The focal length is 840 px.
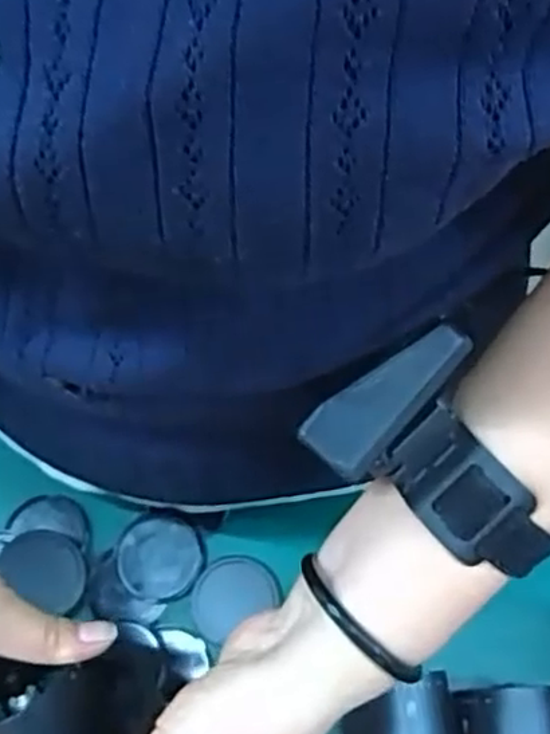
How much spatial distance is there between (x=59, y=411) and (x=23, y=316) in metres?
0.072

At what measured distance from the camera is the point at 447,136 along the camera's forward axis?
0.168 m

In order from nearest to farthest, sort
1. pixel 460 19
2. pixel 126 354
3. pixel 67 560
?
pixel 460 19 → pixel 126 354 → pixel 67 560

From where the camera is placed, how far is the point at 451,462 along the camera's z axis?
0.303 meters

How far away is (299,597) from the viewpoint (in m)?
0.330

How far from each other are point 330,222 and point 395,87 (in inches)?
1.31

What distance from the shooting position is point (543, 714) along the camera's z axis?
421 mm

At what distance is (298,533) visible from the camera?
507 millimetres

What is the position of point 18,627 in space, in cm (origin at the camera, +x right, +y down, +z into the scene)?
(-10.2, 10.4, 34.7)

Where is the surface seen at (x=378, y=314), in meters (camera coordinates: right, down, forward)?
(0.038, -0.019, 0.303)

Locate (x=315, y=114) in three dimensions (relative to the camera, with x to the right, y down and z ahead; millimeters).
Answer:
(8, -49, 163)

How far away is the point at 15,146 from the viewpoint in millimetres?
183

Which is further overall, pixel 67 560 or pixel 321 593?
pixel 67 560

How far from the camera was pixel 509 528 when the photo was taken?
293 millimetres

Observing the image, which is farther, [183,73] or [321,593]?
[321,593]

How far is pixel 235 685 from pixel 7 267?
169 mm

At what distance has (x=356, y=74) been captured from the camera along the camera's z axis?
0.158 meters

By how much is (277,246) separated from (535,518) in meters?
0.164

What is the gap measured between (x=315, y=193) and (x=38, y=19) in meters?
0.066

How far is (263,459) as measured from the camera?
14.49 inches

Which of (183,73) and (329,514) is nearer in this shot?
(183,73)

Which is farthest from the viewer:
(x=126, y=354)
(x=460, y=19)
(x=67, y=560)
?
(x=67, y=560)

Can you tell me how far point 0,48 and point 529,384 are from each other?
0.203m
